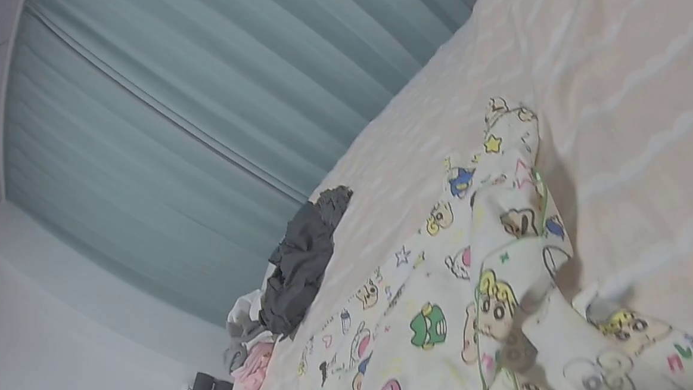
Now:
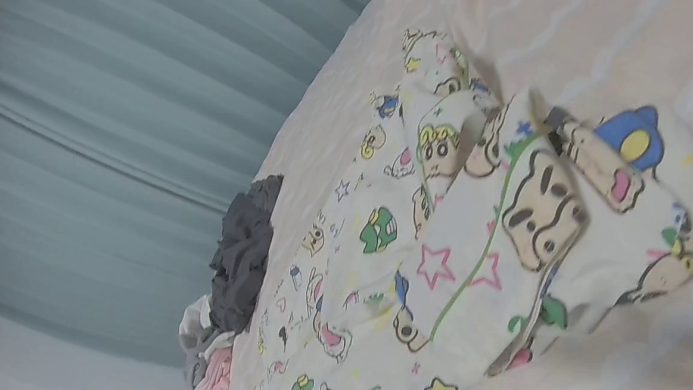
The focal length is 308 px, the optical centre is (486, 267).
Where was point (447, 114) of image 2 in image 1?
[512, 268]
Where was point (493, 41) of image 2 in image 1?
[579, 152]
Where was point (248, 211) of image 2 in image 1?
[313, 221]
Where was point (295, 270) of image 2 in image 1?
[346, 314]
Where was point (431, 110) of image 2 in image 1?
[497, 250]
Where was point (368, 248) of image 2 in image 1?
[416, 340]
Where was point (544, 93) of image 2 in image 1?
[621, 250]
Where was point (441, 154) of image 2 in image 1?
[497, 316]
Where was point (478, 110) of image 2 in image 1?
[545, 272]
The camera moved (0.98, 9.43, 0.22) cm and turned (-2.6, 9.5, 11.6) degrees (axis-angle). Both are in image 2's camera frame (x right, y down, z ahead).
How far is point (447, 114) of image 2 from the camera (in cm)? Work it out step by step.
Same point in image 1: (512, 268)
Lens distortion: too large to triangulate
Estimated depth ~ 19.3 cm
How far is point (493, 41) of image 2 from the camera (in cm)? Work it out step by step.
Same point in image 1: (579, 152)
Lens distortion: too large to triangulate
Estimated depth ~ 25.7 cm
